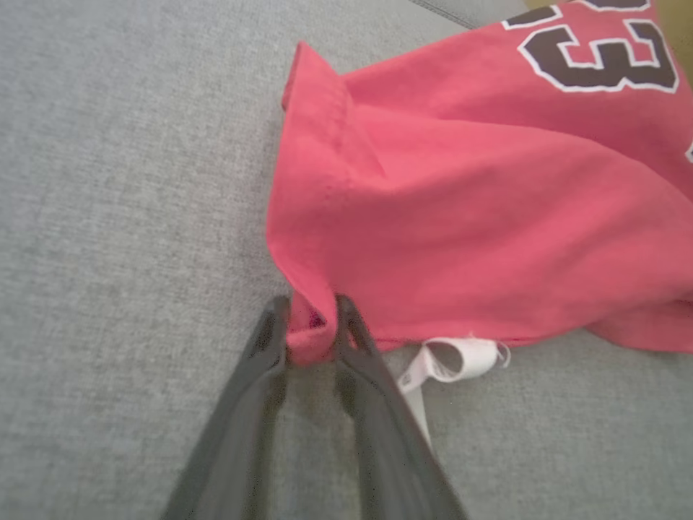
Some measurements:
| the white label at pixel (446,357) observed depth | 11.2 centimetres |
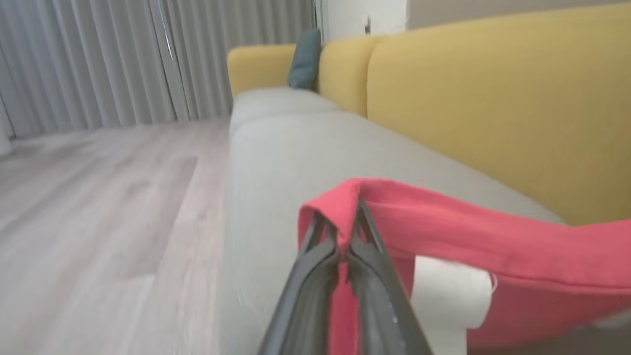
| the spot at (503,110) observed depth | 62.4 centimetres |
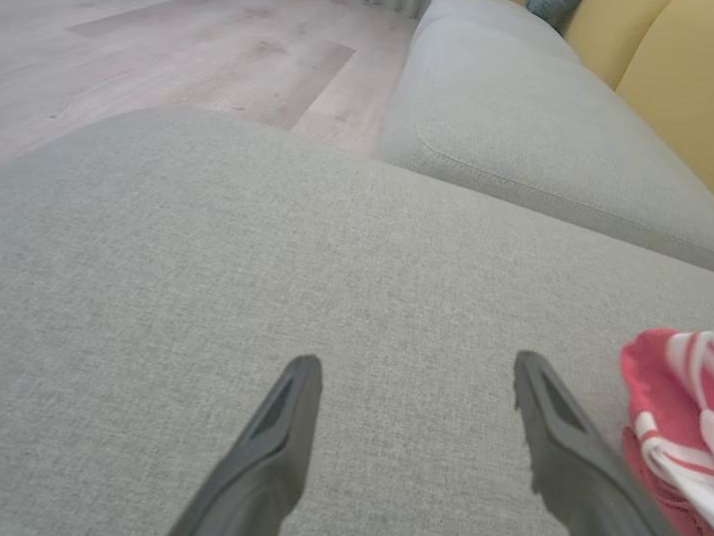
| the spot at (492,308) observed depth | 28.7 centimetres |
